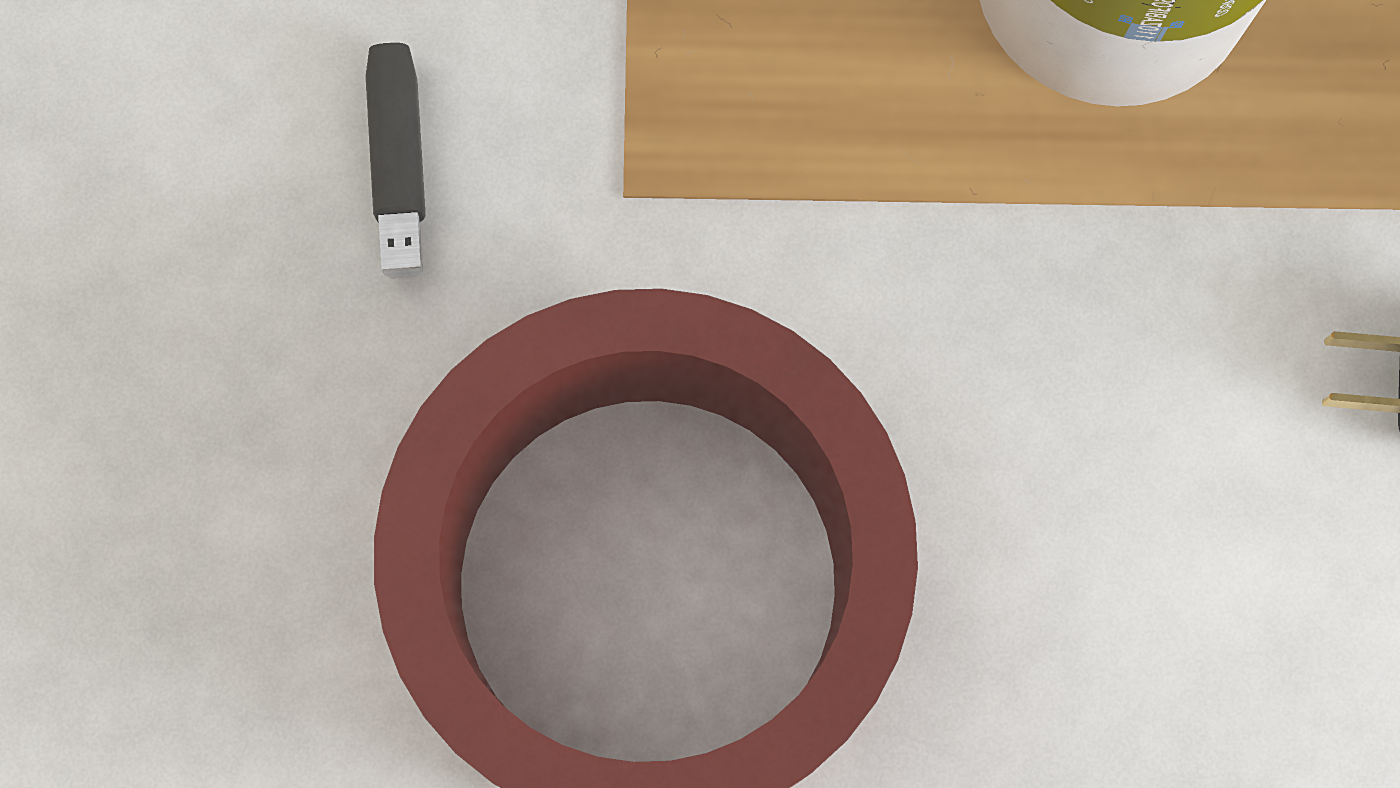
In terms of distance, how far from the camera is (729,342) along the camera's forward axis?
1.451 ft

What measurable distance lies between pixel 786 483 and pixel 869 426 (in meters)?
0.050

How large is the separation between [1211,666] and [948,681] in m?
0.054

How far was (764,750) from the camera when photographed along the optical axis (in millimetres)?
427

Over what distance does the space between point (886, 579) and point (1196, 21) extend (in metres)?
0.123

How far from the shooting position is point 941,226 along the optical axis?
49.7 centimetres

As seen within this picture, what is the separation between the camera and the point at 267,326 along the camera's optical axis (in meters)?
0.491

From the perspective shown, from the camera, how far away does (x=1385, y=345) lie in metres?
0.478

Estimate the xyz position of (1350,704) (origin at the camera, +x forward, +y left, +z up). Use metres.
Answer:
(0.478, -0.131, -0.063)

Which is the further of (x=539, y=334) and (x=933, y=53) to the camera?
(x=933, y=53)

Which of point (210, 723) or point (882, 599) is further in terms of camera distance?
point (210, 723)

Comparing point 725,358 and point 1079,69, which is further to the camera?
point 1079,69

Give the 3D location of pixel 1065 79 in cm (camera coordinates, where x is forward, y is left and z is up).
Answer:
(49.4, -7.6, 6.6)

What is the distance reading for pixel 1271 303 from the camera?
1.623 feet

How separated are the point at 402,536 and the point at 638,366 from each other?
0.057 m

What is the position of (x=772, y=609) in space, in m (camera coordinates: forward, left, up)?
(0.481, -0.015, -0.044)

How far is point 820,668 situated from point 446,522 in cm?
7.5

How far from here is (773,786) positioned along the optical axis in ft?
1.398

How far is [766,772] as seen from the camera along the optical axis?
0.427 metres

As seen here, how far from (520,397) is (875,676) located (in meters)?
0.084

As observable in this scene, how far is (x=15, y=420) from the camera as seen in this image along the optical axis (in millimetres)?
486
